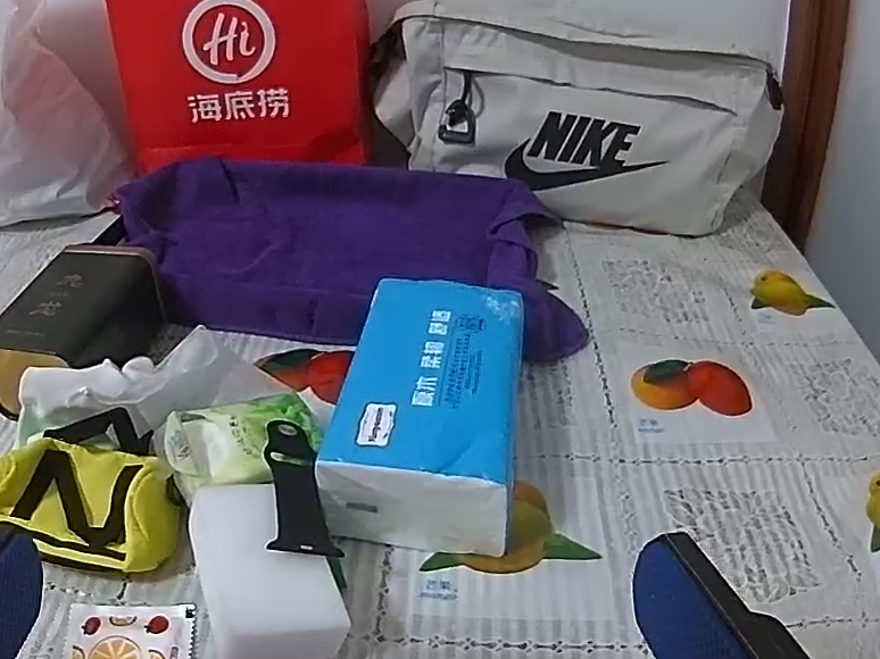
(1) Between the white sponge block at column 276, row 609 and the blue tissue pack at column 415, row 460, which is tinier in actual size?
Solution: The white sponge block.
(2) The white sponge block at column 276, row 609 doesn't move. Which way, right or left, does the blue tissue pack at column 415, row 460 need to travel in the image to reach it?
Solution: Left.
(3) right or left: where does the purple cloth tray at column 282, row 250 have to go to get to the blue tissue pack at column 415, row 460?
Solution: Right.
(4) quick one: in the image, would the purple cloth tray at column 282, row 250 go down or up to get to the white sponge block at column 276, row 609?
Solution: Down.
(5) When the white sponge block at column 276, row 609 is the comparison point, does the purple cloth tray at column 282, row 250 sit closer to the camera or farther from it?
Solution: Farther.
